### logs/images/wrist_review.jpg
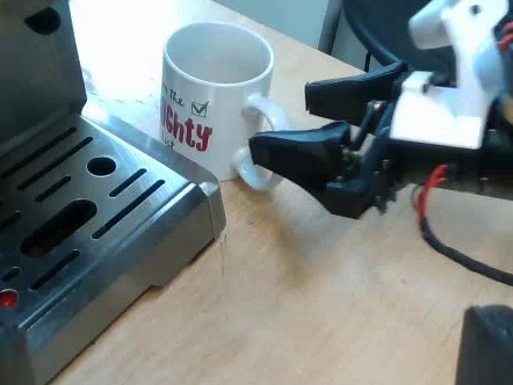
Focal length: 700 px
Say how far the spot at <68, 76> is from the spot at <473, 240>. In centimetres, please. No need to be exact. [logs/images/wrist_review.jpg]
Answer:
About 32 centimetres
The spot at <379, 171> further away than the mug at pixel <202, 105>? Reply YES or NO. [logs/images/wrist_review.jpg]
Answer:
NO
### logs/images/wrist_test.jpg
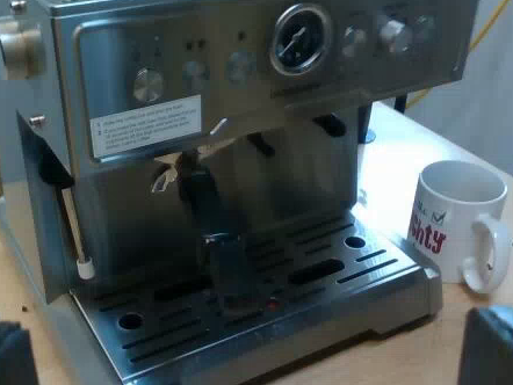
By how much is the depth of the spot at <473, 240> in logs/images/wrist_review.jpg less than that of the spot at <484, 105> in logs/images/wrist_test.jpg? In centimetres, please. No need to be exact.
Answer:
106 centimetres
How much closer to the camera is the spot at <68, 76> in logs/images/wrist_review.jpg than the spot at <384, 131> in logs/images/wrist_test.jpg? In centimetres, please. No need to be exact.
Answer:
48 centimetres
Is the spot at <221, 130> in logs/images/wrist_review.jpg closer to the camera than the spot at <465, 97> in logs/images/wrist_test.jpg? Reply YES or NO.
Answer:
YES
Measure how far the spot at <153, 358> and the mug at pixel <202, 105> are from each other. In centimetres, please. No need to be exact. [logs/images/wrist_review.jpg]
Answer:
About 18 centimetres
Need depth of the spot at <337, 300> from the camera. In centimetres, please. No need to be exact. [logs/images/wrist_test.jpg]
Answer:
About 58 centimetres
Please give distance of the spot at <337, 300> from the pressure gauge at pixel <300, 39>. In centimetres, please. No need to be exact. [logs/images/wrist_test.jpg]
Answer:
About 23 centimetres
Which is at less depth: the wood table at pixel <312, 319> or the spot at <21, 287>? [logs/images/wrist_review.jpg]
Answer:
The spot at <21, 287>
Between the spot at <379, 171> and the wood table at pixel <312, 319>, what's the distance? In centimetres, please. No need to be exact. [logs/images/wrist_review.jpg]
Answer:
About 11 centimetres
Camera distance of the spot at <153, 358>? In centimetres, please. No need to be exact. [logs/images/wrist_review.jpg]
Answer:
About 42 centimetres
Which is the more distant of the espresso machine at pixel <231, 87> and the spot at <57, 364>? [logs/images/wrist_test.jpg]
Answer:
The spot at <57, 364>
